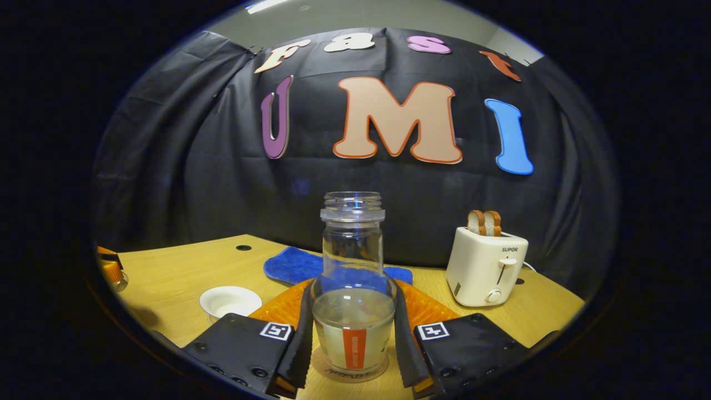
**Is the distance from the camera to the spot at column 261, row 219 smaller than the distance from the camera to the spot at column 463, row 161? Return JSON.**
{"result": false}

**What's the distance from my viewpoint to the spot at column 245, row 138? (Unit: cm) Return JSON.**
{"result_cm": 61.9}

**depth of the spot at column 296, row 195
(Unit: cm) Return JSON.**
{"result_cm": 57.7}

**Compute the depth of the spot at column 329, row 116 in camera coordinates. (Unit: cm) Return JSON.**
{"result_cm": 51.2}

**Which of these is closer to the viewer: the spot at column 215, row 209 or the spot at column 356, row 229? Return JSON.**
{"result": "spot at column 356, row 229"}

